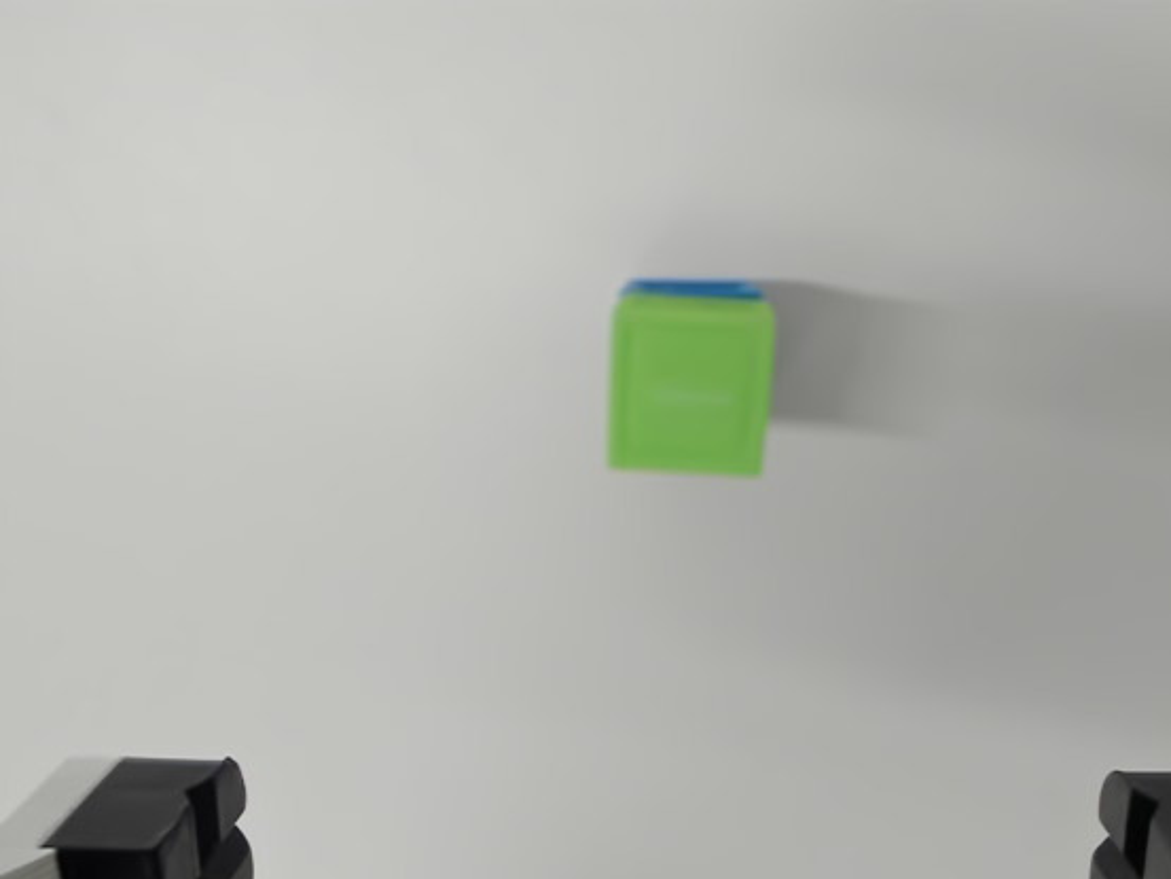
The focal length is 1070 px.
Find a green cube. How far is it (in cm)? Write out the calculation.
Location: (689, 354)
Opposite edges: (613, 373), (770, 382)
Size in pixels = √((770 - 613)² + (382 - 373)²) = 157 px
True size ≈ 5.2 cm
Distance from the camera = focal length · true size / size in pixels = 1070 · 5.2 / 157 = 35.4 cm
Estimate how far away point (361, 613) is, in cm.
49.9
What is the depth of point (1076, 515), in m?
0.48
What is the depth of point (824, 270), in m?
0.45
